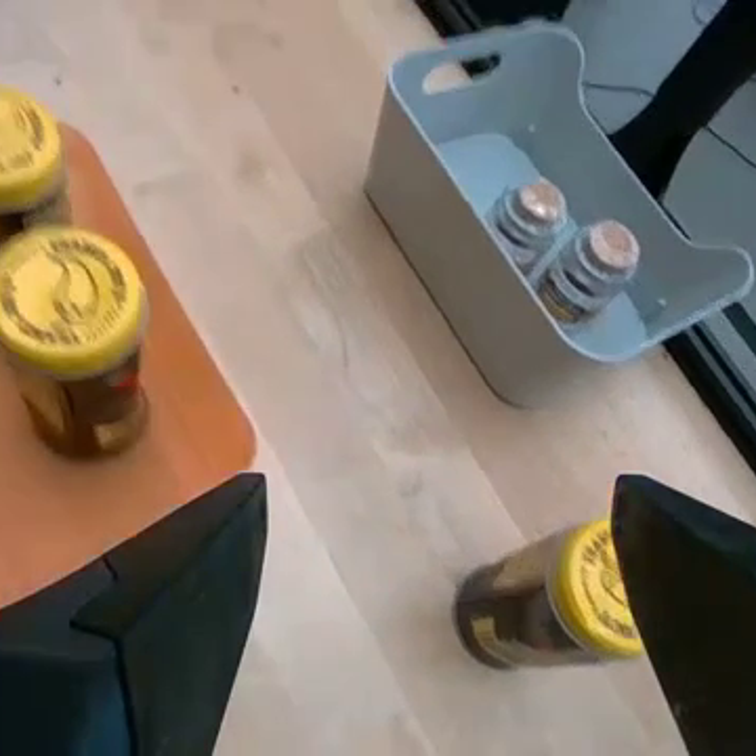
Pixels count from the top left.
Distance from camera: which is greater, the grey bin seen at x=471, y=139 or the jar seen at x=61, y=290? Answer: The grey bin
